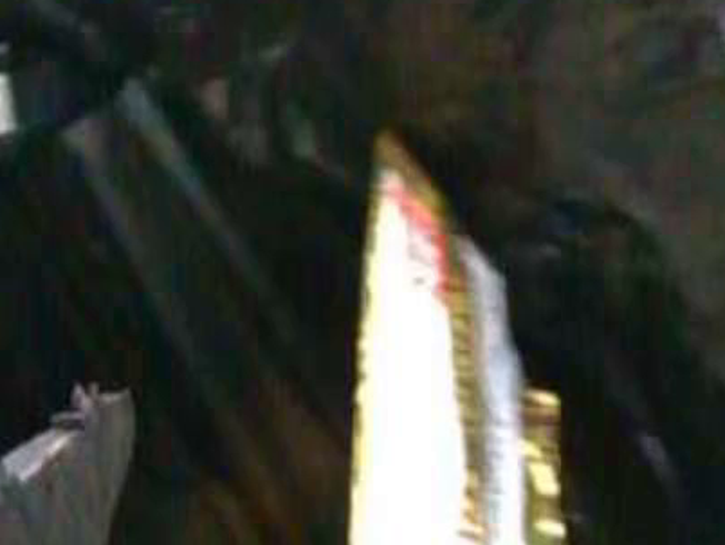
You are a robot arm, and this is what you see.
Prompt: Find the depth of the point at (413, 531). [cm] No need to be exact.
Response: Roughly 20 cm.

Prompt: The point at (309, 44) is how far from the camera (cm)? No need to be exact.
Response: It's about 25 cm away.

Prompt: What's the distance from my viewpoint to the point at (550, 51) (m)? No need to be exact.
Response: About 0.22 m.

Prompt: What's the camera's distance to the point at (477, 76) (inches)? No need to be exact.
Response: It's roughly 10 in from the lens.

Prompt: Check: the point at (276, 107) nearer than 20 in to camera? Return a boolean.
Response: true

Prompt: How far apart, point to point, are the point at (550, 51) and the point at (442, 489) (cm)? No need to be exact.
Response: Approximately 9 cm.

